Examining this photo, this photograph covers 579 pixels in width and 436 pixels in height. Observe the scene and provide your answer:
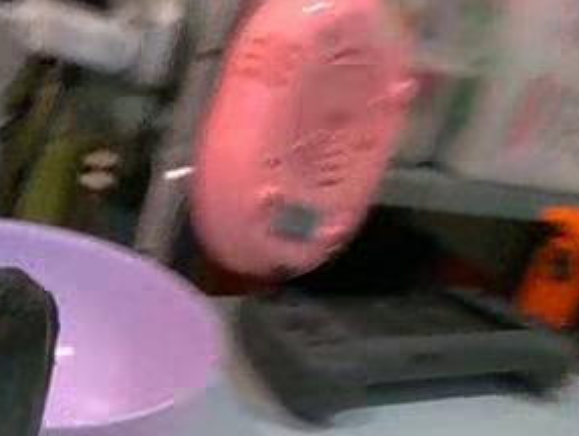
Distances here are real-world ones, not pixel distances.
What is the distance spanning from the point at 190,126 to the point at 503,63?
8.75 inches

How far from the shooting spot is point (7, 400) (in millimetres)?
79

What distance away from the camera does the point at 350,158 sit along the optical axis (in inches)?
17.32

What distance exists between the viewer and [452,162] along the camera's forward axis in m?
0.57

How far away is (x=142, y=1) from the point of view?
1.704 ft

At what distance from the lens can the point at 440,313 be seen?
474 millimetres

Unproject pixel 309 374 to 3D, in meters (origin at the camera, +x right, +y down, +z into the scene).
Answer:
(0.009, 0.070, 0.365)

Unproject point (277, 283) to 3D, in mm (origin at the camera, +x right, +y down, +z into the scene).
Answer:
(-7, 35, 435)

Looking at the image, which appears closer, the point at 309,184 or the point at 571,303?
the point at 309,184

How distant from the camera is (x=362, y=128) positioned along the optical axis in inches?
17.32

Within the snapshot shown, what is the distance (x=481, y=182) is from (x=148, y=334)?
32.3 centimetres

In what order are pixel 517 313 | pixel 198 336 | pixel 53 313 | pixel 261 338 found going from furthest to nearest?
1. pixel 517 313
2. pixel 261 338
3. pixel 198 336
4. pixel 53 313

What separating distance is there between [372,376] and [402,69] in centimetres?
16.8

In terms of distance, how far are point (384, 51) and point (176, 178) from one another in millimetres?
129

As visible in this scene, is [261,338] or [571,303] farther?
[571,303]

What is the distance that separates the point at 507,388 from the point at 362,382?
0.14m

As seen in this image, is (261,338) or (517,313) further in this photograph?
(517,313)

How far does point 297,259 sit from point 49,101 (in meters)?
0.28

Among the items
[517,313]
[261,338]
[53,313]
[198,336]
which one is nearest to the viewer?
[53,313]

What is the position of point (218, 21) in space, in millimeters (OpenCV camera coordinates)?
(-36, -100, 421)

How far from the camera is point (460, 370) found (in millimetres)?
433

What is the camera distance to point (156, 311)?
323 mm

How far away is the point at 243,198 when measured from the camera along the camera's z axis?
389 mm
